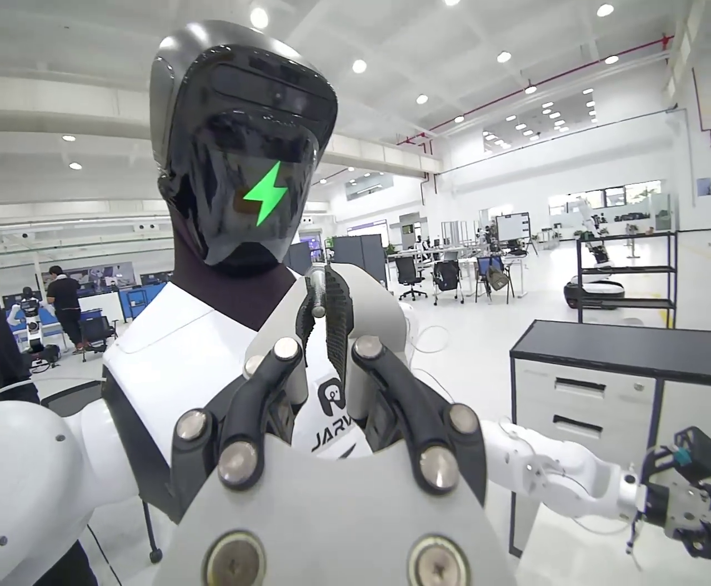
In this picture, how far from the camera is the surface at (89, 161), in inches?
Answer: Approx. 171.6 in
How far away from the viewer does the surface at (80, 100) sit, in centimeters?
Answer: Approx. 289.0 cm
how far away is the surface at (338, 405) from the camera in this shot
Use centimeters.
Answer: Approx. 25.4 cm
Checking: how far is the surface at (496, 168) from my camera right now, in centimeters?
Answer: Approx. 625.5 cm
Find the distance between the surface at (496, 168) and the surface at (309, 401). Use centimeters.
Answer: Approx. 762.4 cm
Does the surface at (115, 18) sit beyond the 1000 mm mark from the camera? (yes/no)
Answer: Yes
